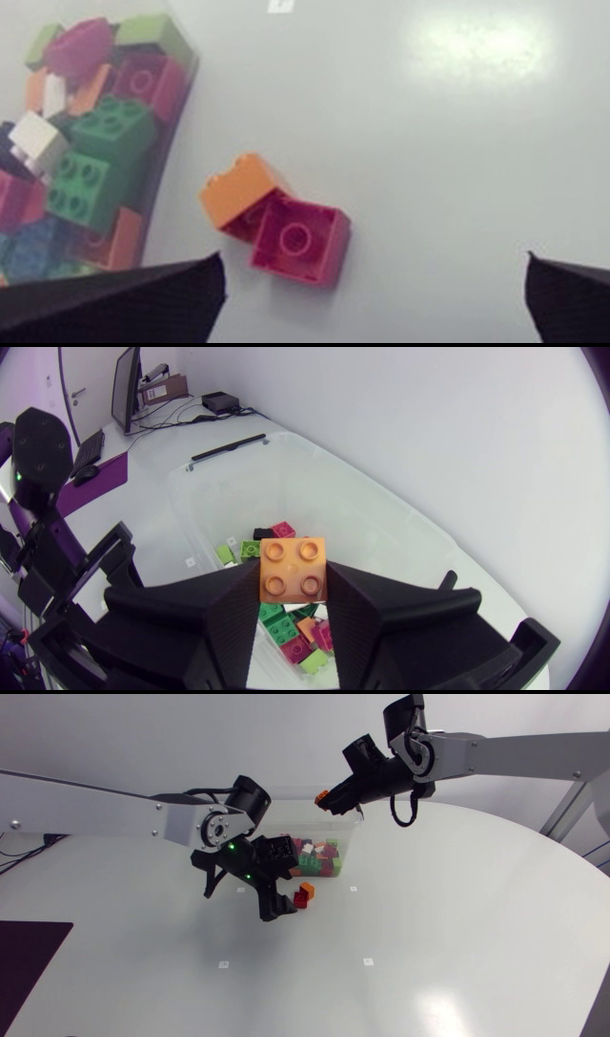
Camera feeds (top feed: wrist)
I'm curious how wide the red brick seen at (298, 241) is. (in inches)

1.4

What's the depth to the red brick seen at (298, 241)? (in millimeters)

197

